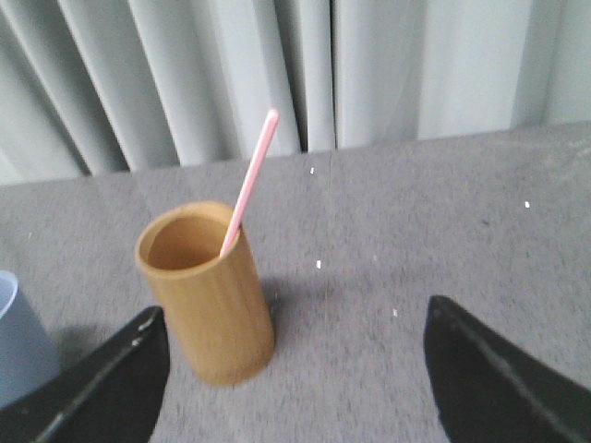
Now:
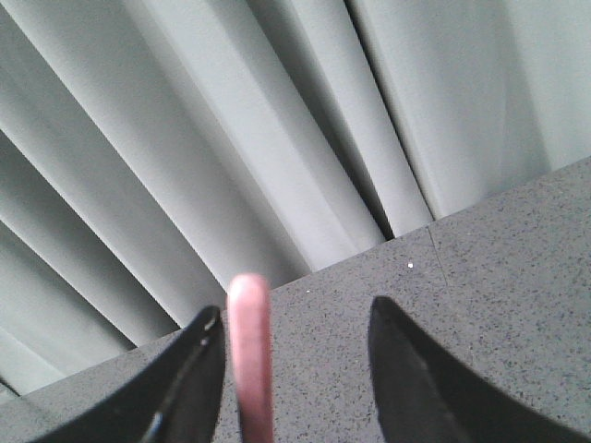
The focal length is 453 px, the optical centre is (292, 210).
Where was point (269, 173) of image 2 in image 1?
[238, 77]
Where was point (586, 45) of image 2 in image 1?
[460, 68]
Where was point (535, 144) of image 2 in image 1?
[412, 120]
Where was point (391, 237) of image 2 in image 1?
[305, 150]
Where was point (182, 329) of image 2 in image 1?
[131, 172]
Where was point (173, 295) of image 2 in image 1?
[134, 143]
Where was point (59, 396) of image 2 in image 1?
[18, 192]
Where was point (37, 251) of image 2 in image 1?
[38, 74]
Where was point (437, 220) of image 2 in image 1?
[338, 148]
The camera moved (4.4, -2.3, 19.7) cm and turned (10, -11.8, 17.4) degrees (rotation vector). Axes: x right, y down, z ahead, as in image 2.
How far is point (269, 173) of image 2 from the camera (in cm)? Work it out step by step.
In image 1: (238, 77)
Lens distortion: small
With the camera's turn undone = (238, 77) rotated by (-10, 11.8, -17.4) degrees = (307, 167)
Shift in x = 307 - 269 = 38 px
Pixels from centre = 307 - 292 = 15 px
Depth = (focal length · move right - pixels from centre · move ahead) / shift = (453 · 4.4 - 15 · 19.7) / 38 = (1993.2 - 295.5) / 38 = 1697.7 / 38 = 44.7 cm
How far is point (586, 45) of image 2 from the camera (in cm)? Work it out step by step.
In image 1: (460, 68)
Lens distortion: small
With the camera's turn undone = (460, 68) rotated by (-10, 11.8, -17.4) degrees = (521, 82)
Shift in x = 521 - 586 = -65 px
Pixels from centre = 521 - 292 = 229 px
Depth = (focal length · move right - pixels from centre · move ahead) / shift = (453 · 4.4 - 229 · 19.7) / (-65) = (1993.2 - 4511.3) / (-65) = -2518.1 / (-65) = 38.7 cm
